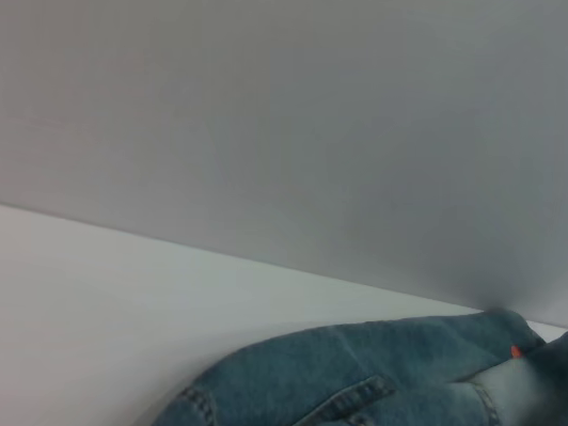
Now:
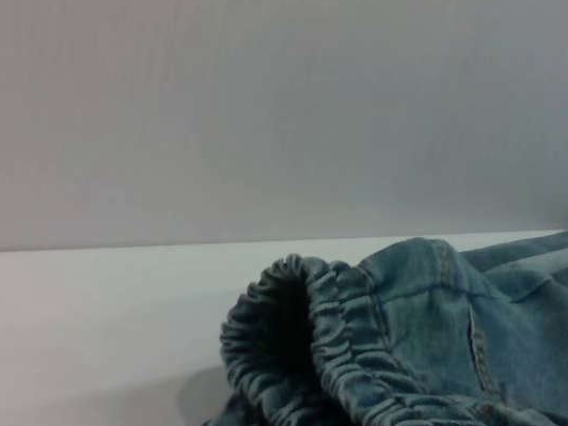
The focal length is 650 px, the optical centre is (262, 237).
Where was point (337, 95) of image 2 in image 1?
[299, 133]
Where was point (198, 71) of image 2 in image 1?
[157, 63]
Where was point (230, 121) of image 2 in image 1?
[176, 124]
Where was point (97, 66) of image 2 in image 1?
[41, 22]
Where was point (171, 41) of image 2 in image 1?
[136, 22]
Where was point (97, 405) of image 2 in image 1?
out of view
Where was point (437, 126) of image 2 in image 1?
[386, 190]
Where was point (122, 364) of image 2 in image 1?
out of view
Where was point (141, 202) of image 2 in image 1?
[49, 178]
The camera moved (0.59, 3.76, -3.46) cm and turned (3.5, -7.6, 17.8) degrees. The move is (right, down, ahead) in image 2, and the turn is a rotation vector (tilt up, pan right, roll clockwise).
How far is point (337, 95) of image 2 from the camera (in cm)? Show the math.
In image 1: (299, 133)
Lens distortion: small
Corrected for the turn = (299, 133) rotated by (-3.5, 7.6, -17.8) degrees = (357, 152)
Shift in y = 152 - 95 = 57 px
Pixels from centre = 152 - 237 = -85 px
Depth = (focal length × move down - pixels from centre × move ahead) / shift = (650 × 3.76 - (-85) × (-3.46)) / 57 = (2444 - 294.1) / 57 = 2149.9 / 57 = 37.7 cm
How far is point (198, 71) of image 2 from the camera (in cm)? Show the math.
In image 1: (157, 63)
Lens distortion: small
Corrected for the turn = (157, 63) rotated by (-3.5, 7.6, -17.8) degrees = (203, 133)
Shift in y = 133 - 71 = 62 px
Pixels from centre = 133 - 237 = -104 px
Depth = (focal length × move down - pixels from centre × move ahead) / shift = (650 × 3.76 - (-104) × (-3.46)) / 62 = (2444 - 359.84) / 62 = 2084.16 / 62 = 33.6 cm
